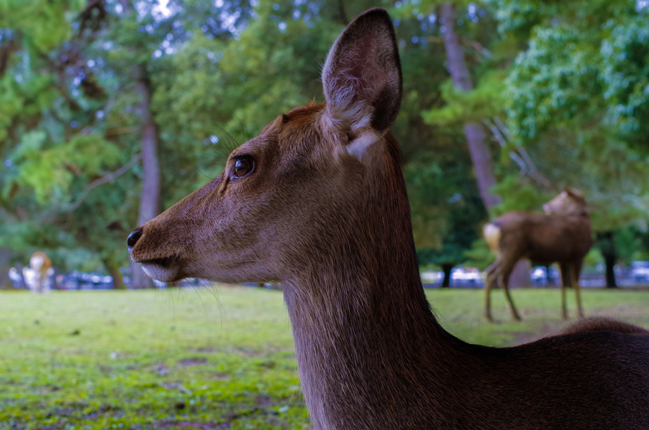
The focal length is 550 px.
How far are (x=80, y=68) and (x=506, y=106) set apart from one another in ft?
30.6

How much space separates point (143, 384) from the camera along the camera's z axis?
9.55 ft

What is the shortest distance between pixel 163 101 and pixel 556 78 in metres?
7.83

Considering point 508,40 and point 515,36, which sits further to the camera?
point 508,40

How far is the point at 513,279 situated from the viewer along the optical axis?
34.7 ft

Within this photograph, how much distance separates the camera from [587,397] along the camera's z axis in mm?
1039

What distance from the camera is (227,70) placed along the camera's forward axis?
938 centimetres

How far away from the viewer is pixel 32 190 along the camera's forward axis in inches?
475

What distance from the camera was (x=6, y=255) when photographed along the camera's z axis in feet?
43.0

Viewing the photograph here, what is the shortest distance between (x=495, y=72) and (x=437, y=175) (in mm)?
3142

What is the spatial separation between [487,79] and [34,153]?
8.04 meters

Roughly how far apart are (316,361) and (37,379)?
244cm

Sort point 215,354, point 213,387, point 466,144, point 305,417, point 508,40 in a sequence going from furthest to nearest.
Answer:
point 466,144
point 508,40
point 215,354
point 213,387
point 305,417

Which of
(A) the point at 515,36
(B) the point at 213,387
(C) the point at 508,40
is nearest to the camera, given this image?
(B) the point at 213,387

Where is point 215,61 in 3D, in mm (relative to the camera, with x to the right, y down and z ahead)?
(-1995, -2804, 10016)

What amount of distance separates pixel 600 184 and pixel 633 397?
10.9 m

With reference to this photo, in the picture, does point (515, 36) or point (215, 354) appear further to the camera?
point (515, 36)

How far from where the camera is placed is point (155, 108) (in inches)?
432

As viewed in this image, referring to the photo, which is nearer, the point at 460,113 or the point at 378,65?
the point at 378,65

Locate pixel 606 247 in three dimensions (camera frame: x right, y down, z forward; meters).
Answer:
(7.23, 0.84, 14.09)

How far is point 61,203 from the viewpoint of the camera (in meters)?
12.6

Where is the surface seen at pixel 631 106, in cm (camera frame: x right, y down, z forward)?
(258, -91, 461)

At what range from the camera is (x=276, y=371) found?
3338mm
